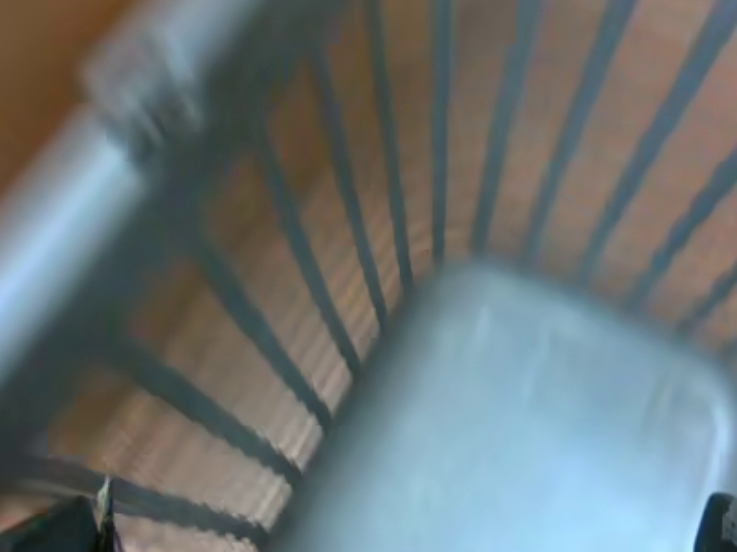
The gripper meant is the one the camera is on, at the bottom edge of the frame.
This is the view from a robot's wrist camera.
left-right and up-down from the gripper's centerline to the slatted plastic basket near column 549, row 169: 0.082 m to the right, 0.001 m up.
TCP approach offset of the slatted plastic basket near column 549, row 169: 0.262 m.
